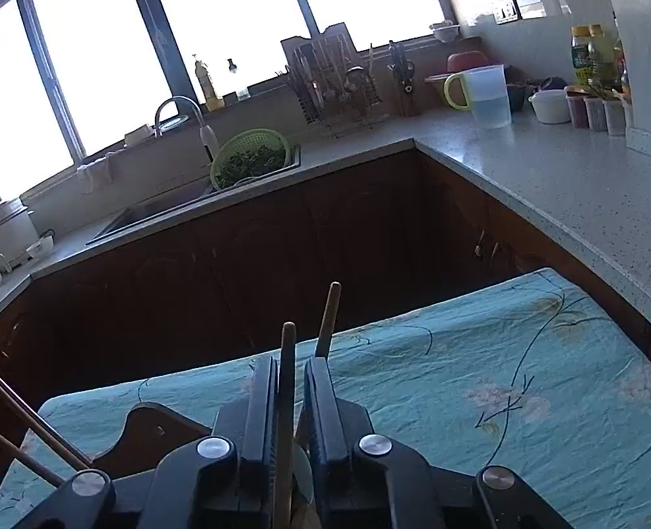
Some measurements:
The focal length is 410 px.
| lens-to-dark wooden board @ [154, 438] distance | 18 centimetres |
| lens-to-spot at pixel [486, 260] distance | 81 centimetres |
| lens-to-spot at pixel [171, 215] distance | 120 centimetres |
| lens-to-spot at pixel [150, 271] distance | 125 centimetres |
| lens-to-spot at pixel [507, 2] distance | 113 centimetres |
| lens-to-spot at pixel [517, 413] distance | 31 centimetres |
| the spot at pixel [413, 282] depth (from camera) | 133 centimetres |
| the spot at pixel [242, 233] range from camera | 122 centimetres |
